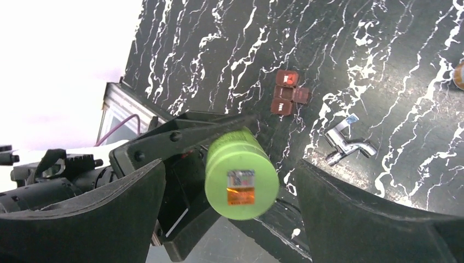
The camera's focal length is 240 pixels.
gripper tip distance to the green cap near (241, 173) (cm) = 1.2
